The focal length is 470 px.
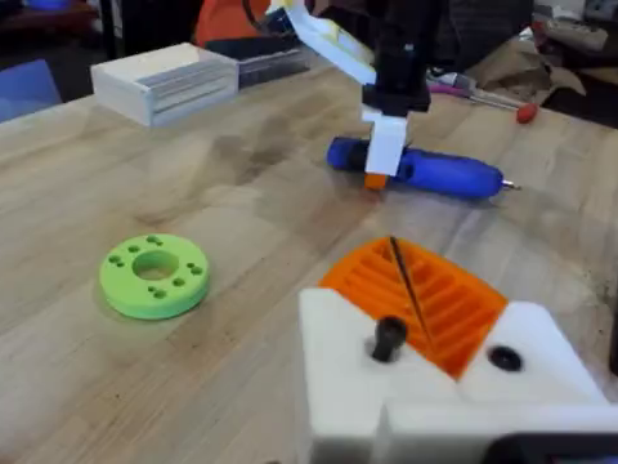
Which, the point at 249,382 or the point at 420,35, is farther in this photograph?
the point at 420,35

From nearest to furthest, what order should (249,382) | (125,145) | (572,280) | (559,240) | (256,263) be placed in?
(249,382), (256,263), (572,280), (559,240), (125,145)

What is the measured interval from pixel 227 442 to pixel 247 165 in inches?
13.78

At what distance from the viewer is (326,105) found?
75.2 centimetres

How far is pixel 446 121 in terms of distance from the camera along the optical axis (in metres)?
0.760

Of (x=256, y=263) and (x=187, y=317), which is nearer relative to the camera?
(x=187, y=317)

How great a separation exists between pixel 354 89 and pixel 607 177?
403 millimetres

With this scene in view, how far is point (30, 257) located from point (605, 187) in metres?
0.684

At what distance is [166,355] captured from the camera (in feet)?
1.096

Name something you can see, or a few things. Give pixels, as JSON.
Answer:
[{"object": "small black screw", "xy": [388, 338]}]

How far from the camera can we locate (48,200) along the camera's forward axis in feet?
1.509

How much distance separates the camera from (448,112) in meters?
0.792

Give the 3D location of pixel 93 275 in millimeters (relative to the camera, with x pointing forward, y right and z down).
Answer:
(387, -183, 37)

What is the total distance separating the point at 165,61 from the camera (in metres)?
0.674

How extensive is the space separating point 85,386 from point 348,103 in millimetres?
598

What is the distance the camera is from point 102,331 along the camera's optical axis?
1.119ft

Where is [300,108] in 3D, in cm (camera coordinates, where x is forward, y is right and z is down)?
(73.0, -1.4, -19.1)

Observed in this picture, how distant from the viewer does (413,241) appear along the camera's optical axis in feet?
1.601
